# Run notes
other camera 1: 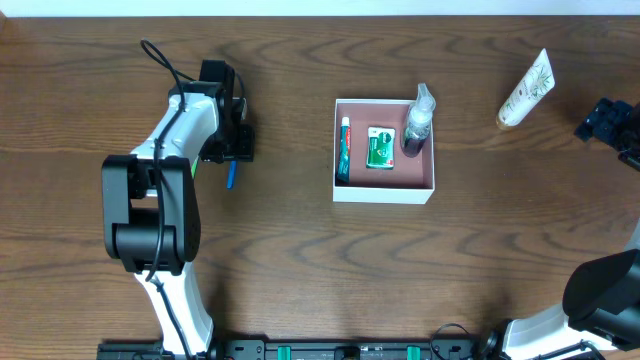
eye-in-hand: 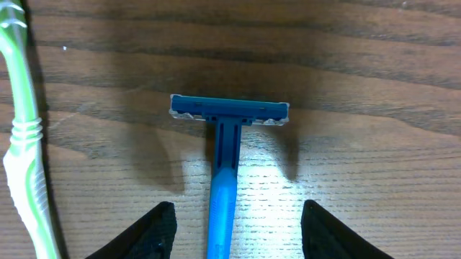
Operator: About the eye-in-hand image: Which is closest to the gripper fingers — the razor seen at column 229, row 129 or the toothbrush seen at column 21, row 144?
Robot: razor
